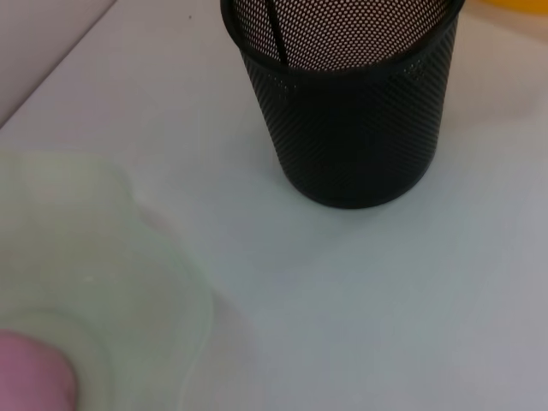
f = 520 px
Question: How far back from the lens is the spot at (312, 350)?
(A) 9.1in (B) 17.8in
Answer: A

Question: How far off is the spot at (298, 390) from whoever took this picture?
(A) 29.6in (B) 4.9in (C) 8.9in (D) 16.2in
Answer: C

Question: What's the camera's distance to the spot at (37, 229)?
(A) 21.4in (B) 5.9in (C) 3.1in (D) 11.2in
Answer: D

